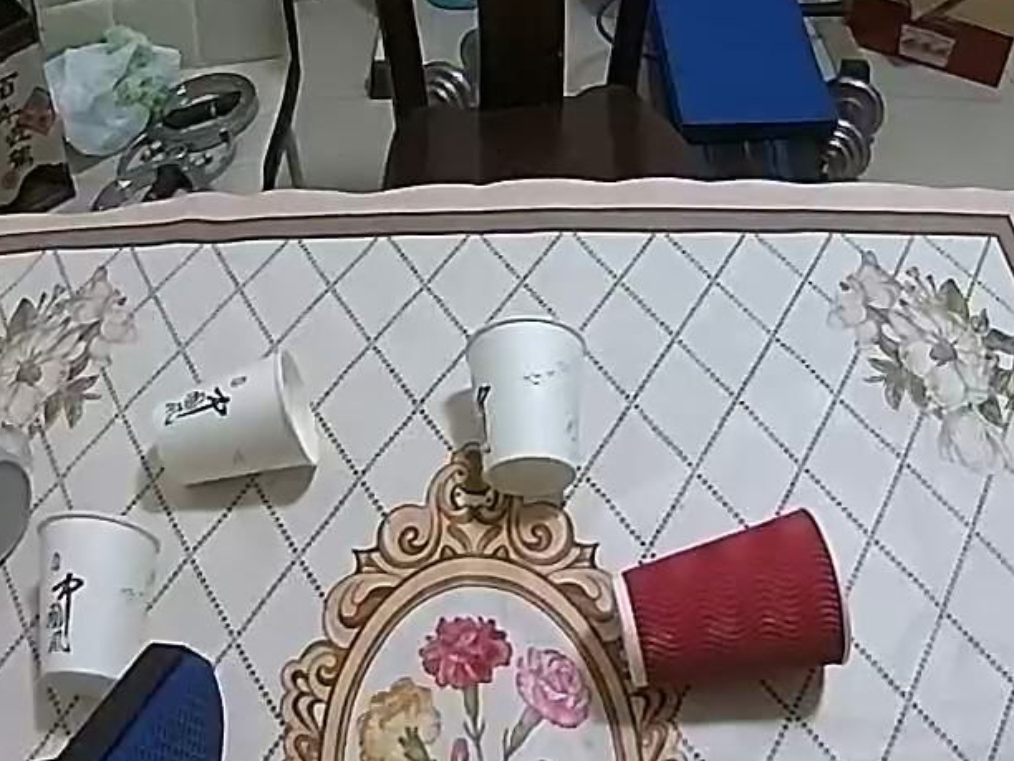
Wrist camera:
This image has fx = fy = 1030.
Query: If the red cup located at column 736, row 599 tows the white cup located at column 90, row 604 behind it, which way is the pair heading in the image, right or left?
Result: Right
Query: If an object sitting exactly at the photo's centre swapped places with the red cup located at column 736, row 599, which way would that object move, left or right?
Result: Right
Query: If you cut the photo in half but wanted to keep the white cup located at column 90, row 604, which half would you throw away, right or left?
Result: Right
